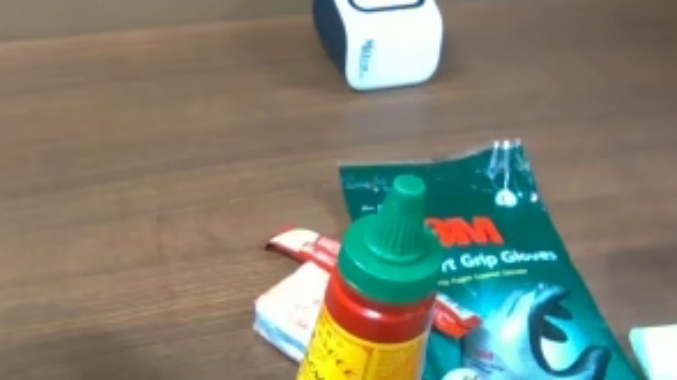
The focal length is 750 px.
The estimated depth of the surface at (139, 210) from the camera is 528 millimetres.
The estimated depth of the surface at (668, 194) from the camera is 611 millimetres.
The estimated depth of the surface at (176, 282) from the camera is 476 millimetres.
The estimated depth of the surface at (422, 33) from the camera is 669 millimetres.
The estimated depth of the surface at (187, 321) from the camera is 452 millimetres.
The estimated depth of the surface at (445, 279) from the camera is 484 millimetres.
